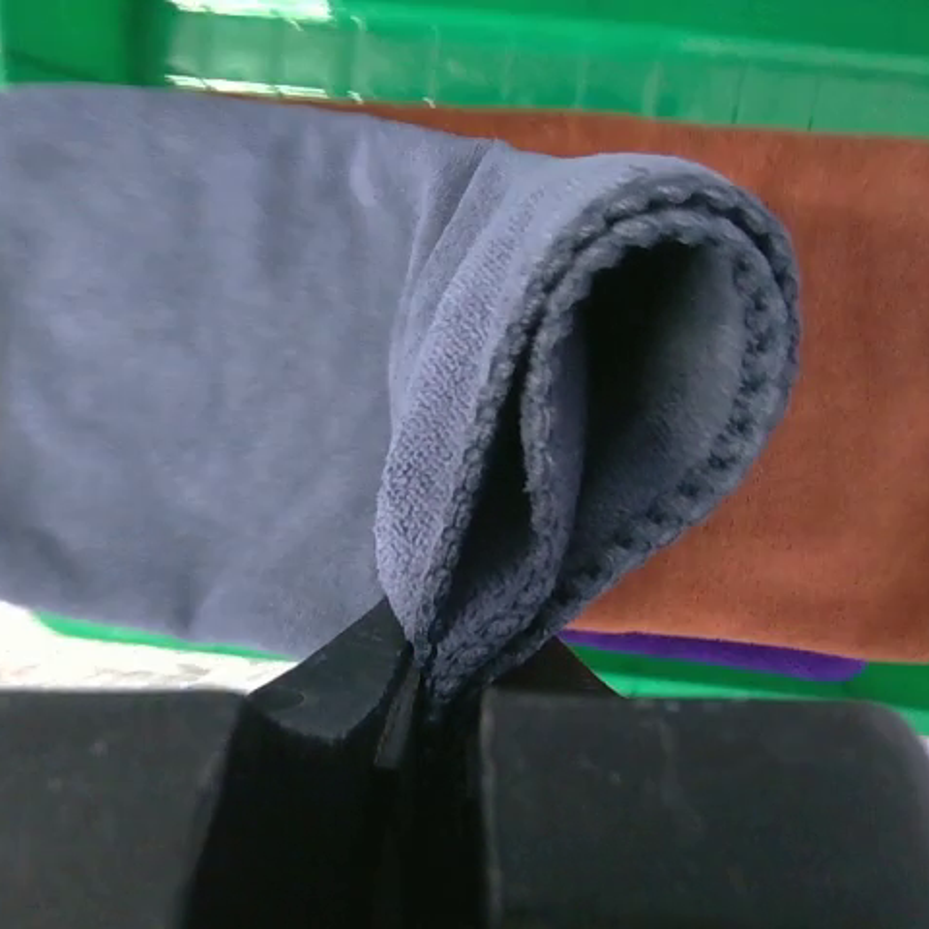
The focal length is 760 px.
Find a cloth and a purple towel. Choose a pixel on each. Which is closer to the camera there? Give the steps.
Cloth: at (322, 359), depth ≈ 23.1 cm
Purple towel: at (808, 666), depth ≈ 27.6 cm
Comparison: 23.1 < 27.6
Closer: cloth
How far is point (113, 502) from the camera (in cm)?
23.4
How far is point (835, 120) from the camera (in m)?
0.27
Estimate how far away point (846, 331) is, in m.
0.23
